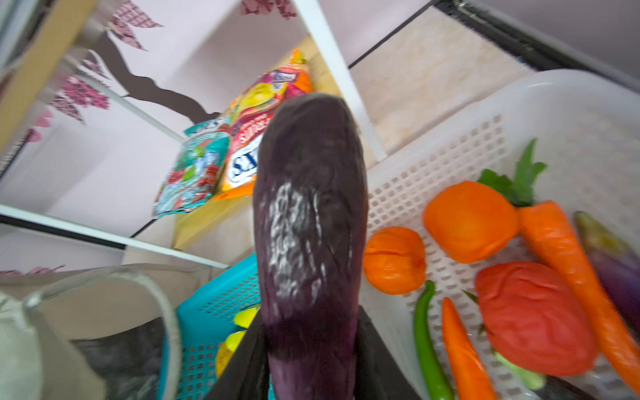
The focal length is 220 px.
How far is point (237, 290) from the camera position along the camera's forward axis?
311mm

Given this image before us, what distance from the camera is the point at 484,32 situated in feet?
1.31

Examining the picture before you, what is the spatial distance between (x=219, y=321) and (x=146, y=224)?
0.65m

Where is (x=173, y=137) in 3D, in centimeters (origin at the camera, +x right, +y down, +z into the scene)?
(-24.2, -8.6, 39.6)

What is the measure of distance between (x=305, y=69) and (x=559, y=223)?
0.28 meters

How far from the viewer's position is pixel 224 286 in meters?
0.30

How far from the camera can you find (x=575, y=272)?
17.2 centimetres

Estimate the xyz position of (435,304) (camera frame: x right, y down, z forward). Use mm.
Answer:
(136, 117, 243)

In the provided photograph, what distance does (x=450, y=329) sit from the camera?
213 mm

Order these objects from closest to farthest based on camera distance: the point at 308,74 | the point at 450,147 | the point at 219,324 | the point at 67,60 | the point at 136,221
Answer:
the point at 67,60 → the point at 450,147 → the point at 308,74 → the point at 219,324 → the point at 136,221

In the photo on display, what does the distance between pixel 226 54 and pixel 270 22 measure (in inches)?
4.47

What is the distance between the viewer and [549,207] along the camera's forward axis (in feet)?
0.66

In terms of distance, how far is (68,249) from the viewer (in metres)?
0.72

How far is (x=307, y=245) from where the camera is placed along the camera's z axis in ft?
0.20

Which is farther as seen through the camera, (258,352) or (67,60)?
(67,60)

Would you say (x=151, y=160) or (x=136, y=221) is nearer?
(x=151, y=160)

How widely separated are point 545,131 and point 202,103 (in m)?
0.61
